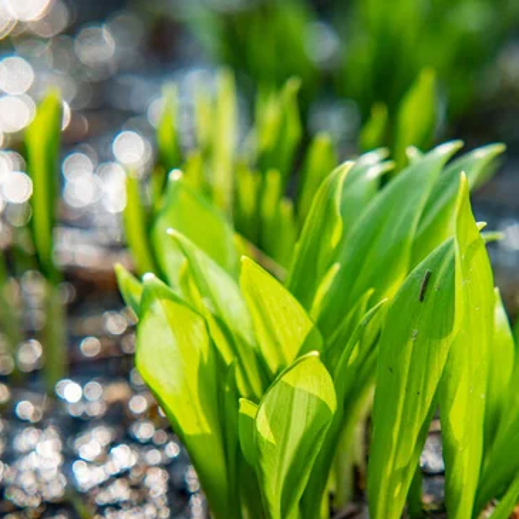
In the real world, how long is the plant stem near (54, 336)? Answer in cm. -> Best guess, 4.1 cm.
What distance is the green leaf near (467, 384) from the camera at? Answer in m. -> 0.323 m from the camera.
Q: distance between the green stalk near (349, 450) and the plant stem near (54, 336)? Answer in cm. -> The distance is about 14.8 cm.
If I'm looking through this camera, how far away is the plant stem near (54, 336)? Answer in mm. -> It's 485 mm away.
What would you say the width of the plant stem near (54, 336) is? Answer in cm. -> It measures about 0.8 cm.
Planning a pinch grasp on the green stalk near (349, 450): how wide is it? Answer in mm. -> Around 7 mm across.
